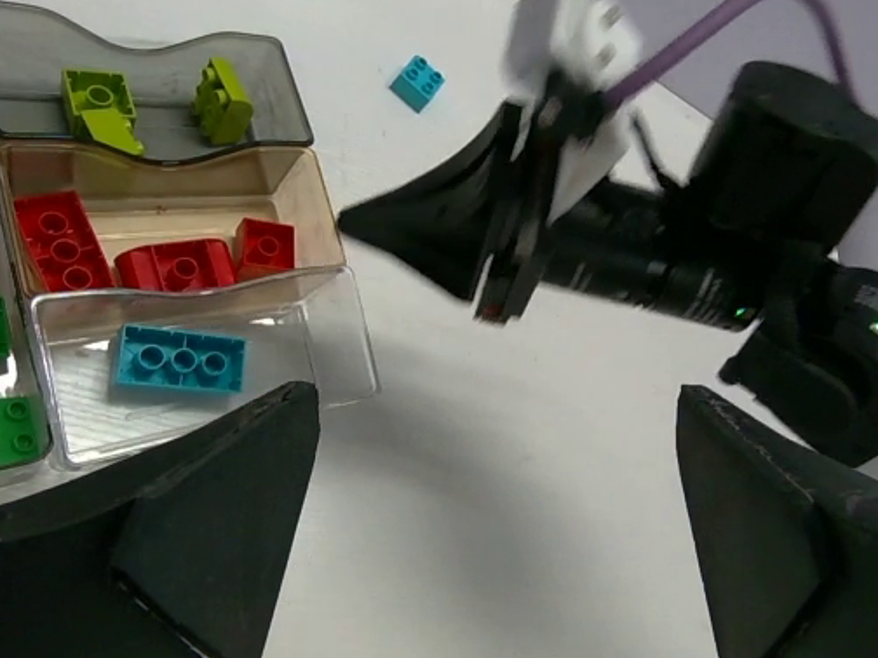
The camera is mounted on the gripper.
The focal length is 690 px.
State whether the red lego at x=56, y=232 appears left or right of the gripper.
left
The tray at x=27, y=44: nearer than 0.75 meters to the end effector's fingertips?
yes
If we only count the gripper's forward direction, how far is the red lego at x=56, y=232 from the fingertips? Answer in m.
0.177 meters
